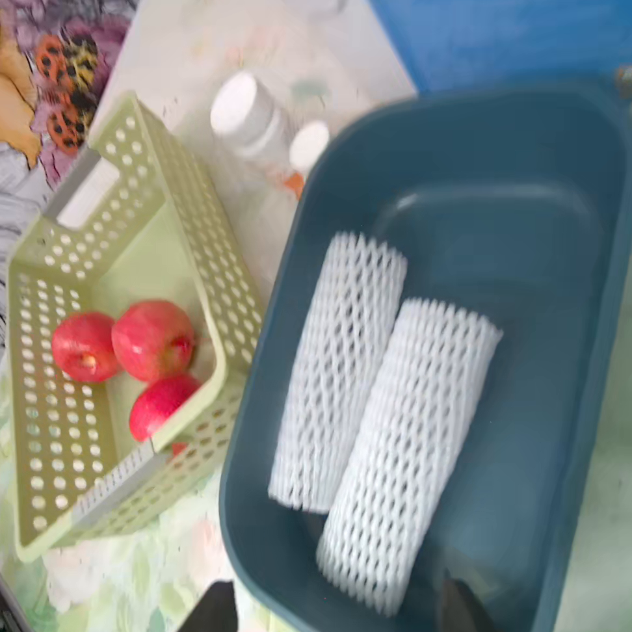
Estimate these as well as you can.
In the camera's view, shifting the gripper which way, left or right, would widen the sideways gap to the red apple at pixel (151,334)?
right
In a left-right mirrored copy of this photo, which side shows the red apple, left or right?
right
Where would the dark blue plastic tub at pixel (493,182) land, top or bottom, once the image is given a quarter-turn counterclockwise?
top
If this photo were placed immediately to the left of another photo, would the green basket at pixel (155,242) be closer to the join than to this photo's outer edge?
no
